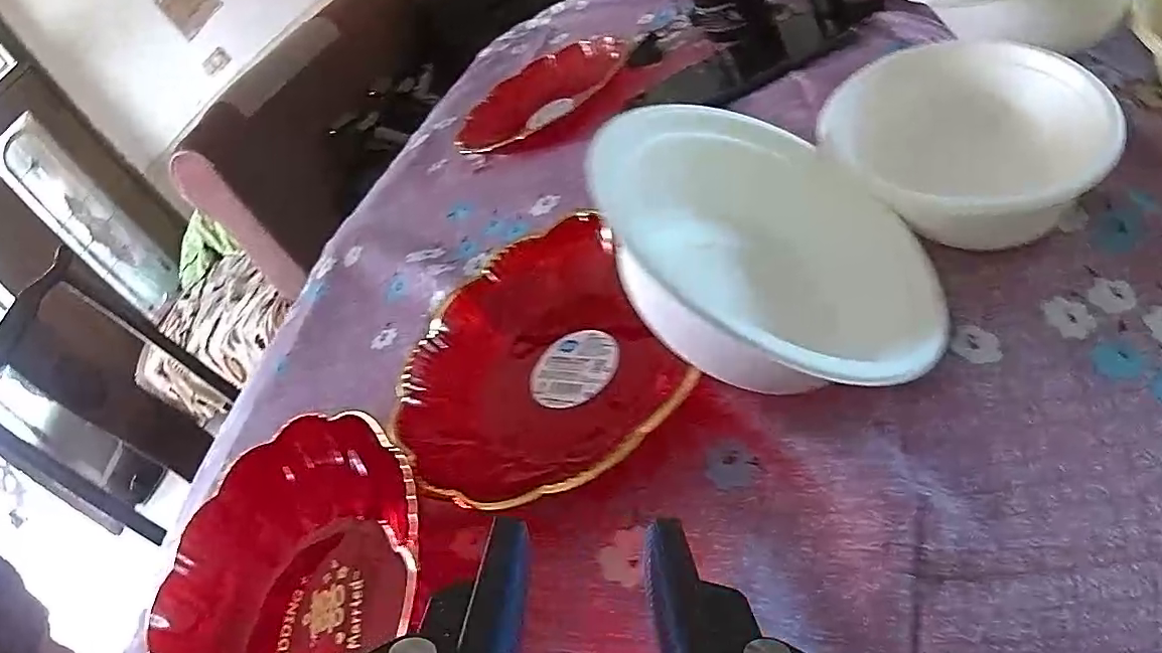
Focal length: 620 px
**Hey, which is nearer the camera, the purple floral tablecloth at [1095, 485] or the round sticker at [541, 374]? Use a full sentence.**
Comparing the purple floral tablecloth at [1095, 485] with the round sticker at [541, 374], the nearer to the camera is the purple floral tablecloth.

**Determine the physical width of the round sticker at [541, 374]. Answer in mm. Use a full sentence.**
From the image, the width of the round sticker at [541, 374] is estimated at 46 mm.

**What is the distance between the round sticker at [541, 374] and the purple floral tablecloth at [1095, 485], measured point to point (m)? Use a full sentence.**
The Euclidean distance from the round sticker at [541, 374] to the purple floral tablecloth at [1095, 485] measures 0.238 m.

